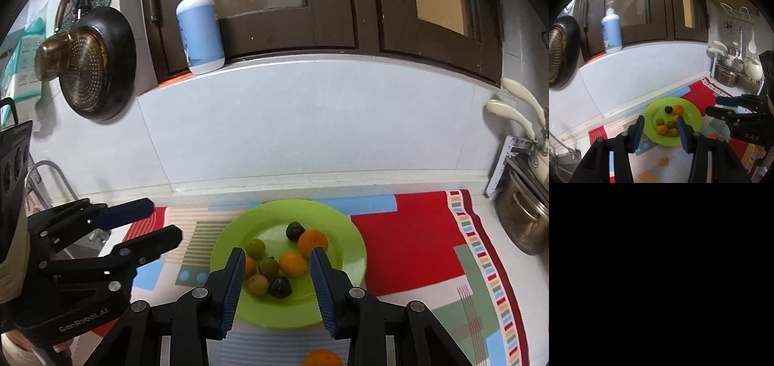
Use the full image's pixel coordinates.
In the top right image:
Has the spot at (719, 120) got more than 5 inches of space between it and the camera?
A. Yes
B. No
A. Yes
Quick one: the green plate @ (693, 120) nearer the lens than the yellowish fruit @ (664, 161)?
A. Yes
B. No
B. No
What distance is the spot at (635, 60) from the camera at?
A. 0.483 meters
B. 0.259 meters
B. 0.259 meters
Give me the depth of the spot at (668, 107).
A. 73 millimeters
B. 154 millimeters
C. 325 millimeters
C. 325 millimeters
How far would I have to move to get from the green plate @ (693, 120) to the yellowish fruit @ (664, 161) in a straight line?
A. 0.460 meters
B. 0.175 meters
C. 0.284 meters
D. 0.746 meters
B. 0.175 meters
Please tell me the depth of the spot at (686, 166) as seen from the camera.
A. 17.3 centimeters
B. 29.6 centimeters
A. 17.3 centimeters
